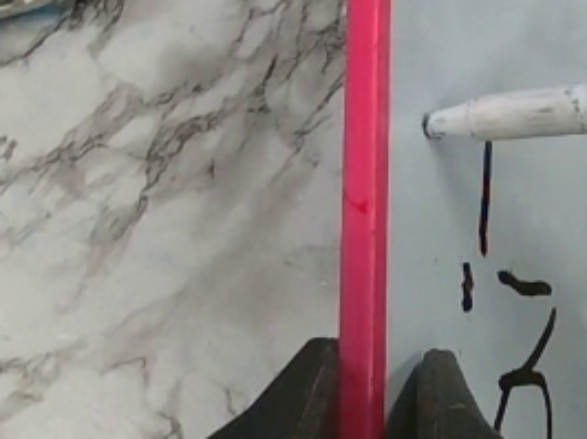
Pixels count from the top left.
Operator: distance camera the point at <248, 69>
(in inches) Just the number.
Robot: 15.1
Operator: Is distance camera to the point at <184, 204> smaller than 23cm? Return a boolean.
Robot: False
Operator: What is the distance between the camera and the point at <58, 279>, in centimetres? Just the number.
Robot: 35.8
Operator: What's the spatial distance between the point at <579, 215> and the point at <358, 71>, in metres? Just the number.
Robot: 0.103
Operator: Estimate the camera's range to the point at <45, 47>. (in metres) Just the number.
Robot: 0.378
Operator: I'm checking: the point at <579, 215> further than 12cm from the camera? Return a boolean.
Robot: True
